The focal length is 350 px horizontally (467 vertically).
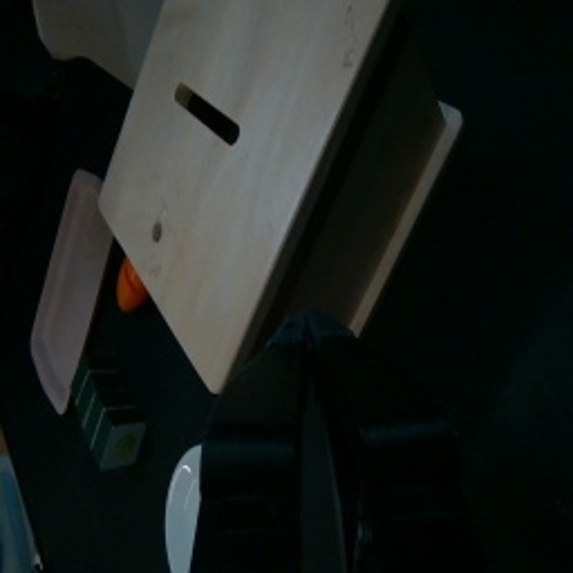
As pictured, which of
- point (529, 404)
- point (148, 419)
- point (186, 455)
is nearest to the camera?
point (529, 404)

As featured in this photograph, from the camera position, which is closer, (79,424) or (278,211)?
(278,211)

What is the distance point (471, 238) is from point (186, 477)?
0.250 meters

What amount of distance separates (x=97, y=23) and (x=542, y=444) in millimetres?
445

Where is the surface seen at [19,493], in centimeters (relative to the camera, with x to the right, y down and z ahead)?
(-39.3, 22.9, 50.8)

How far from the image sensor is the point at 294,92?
13.6 centimetres

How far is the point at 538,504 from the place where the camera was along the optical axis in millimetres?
165

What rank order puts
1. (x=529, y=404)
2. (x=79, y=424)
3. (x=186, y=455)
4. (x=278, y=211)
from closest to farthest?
(x=278, y=211), (x=529, y=404), (x=186, y=455), (x=79, y=424)

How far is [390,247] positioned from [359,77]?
0.103 meters

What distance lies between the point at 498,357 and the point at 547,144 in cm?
8.7

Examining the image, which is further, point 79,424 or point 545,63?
point 79,424

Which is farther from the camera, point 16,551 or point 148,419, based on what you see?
point 16,551

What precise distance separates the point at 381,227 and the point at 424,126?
44 millimetres

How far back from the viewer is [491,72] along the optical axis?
0.201 metres

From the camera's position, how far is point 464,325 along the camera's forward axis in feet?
0.634

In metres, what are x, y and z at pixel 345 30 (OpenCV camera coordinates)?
(0.021, -0.068, 0.125)

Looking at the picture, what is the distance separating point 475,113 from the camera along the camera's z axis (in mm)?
203

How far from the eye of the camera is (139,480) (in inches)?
13.73

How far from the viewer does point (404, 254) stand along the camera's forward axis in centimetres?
21.7

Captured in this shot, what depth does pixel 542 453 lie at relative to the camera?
0.544 feet

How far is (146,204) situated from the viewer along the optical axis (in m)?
0.188

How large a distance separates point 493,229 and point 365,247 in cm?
7.0

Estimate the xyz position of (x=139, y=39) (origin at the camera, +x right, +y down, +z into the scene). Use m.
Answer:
(-0.161, -0.200, 0.378)
